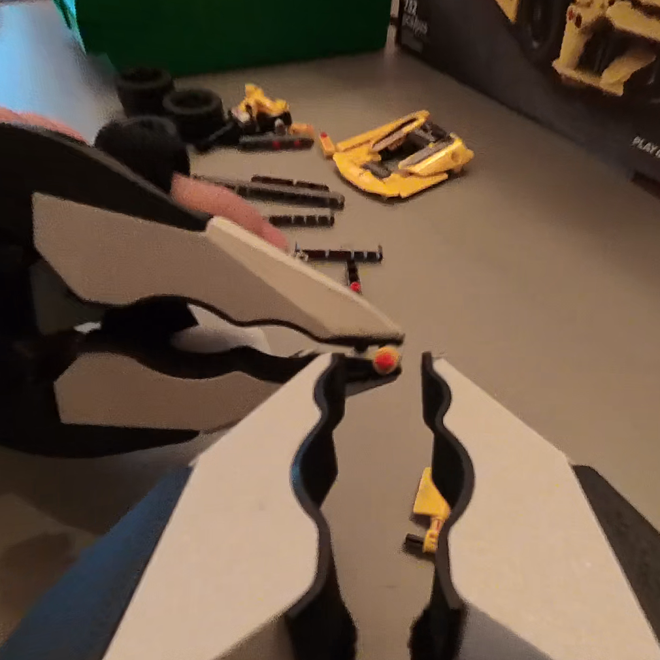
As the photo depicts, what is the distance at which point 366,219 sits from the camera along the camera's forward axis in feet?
1.242

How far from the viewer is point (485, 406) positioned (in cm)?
10.7

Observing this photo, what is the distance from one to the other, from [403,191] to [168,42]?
0.258m

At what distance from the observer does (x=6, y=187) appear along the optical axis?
14.4 cm

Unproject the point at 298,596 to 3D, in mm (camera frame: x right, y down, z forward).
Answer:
(-4, 36, 67)

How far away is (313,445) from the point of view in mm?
99

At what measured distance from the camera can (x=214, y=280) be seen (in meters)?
0.150

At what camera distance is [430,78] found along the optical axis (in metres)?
0.549

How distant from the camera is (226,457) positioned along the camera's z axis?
97mm

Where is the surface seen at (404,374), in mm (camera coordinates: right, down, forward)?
(40, 25, 276)

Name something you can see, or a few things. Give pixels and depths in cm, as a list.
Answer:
- yellow body panel (401, 156): 43.8 cm

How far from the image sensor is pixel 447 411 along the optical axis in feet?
0.350

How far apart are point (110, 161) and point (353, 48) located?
0.501 m
